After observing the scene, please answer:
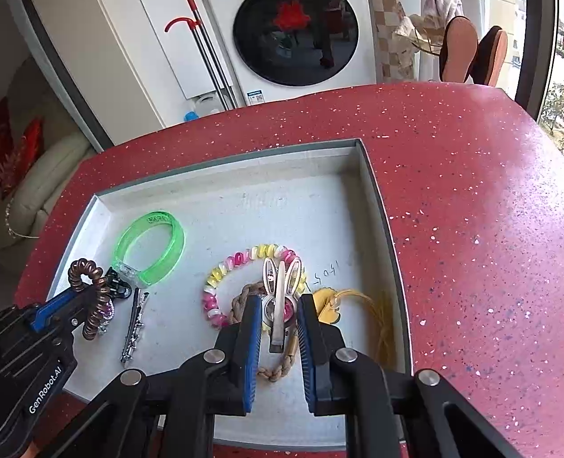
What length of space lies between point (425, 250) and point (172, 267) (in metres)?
0.20

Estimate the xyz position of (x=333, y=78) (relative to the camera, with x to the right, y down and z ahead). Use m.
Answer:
(0.226, -0.653, 1.043)

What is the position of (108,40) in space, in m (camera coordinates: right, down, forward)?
(-0.567, -0.631, 0.605)

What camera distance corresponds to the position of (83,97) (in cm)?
75.6

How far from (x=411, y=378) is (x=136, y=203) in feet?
0.97

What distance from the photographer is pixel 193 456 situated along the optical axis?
0.04 metres

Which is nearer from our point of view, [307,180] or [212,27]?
[307,180]

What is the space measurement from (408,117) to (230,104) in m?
1.05

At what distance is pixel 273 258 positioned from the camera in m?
0.20

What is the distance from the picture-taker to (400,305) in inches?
5.06

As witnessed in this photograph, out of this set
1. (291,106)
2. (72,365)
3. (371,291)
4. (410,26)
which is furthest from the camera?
(410,26)

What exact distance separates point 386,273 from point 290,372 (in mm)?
82

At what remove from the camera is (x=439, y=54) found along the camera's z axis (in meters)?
0.61

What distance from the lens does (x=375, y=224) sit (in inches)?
6.98

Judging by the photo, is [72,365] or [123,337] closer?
[72,365]

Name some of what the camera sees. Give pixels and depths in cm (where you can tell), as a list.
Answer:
- green bangle [151,243]
- silver rabbit-eared hair clip [280,287]: 13.5 cm
- brown tie [102,297]
- slim silver clip [133,327]: 17.7 cm
- yellow tasselled charm [329,307]: 15.7 cm

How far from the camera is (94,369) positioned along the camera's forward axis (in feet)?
0.55

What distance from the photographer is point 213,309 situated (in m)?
0.17
